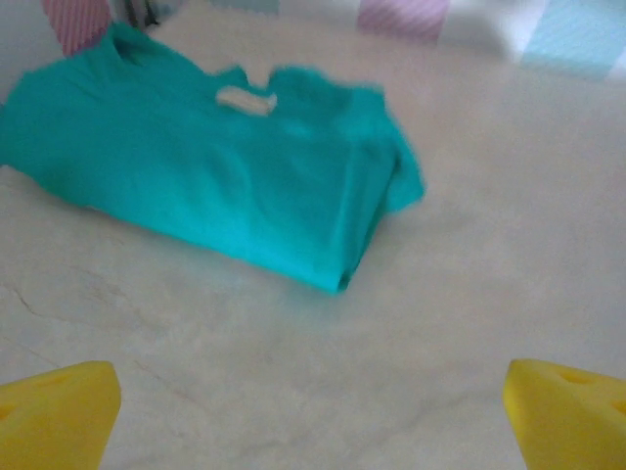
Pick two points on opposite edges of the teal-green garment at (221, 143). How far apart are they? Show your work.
True size ~ 24.4 cm
Endpoints: (24, 75), (404, 207)
Size in pixels = sqrt((404 - 24)**2 + (207 - 75)**2) = 402 px
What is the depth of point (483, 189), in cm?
27.4
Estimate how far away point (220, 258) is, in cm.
22.8
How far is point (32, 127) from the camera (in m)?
0.221
